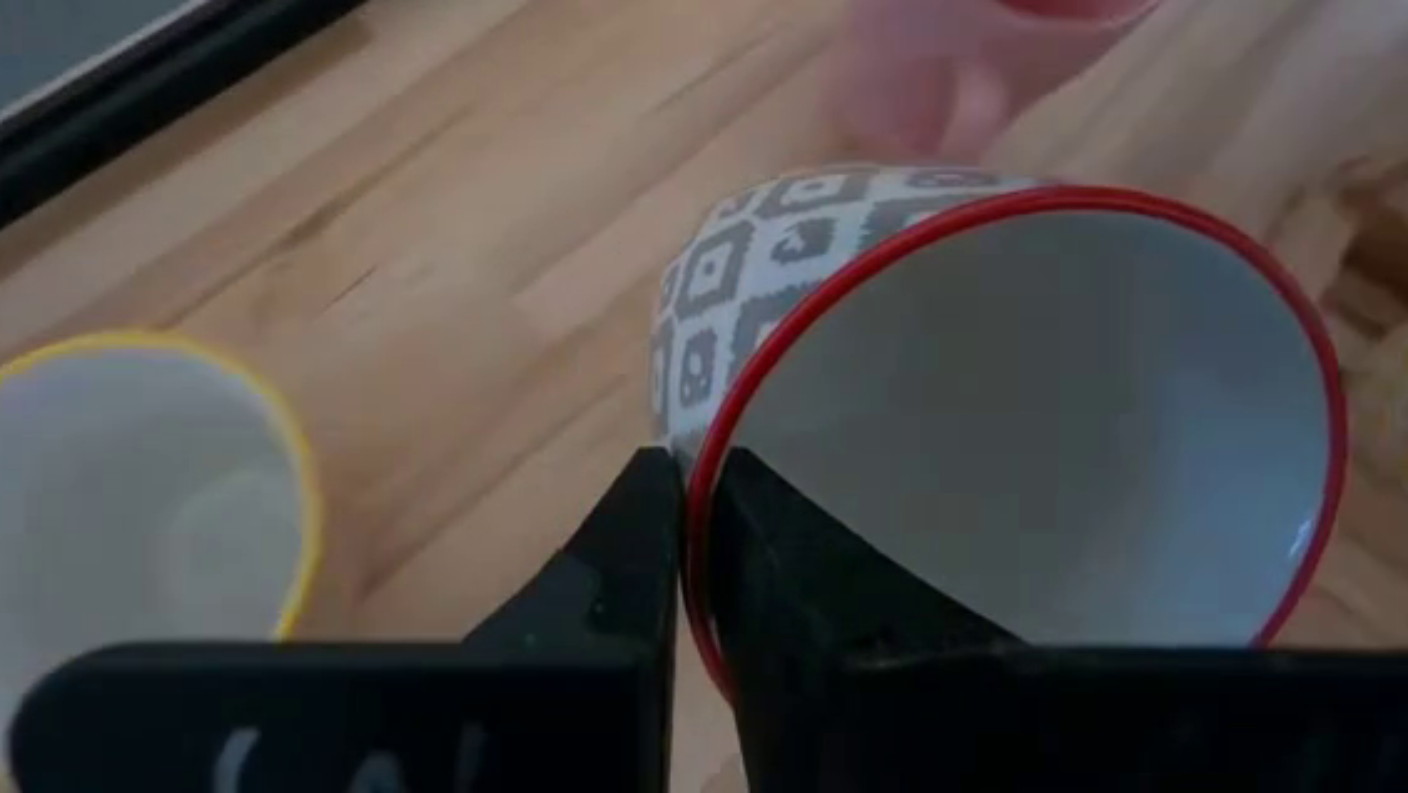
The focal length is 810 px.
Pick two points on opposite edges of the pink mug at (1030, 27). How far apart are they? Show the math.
Physical span ~ 8.7 cm
Edge pixels: (848, 27), (1132, 27)
Span in the image = 1132 - 848 = 284 px
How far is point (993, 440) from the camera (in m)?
0.129
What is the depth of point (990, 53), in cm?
23.6
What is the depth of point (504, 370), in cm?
28.4
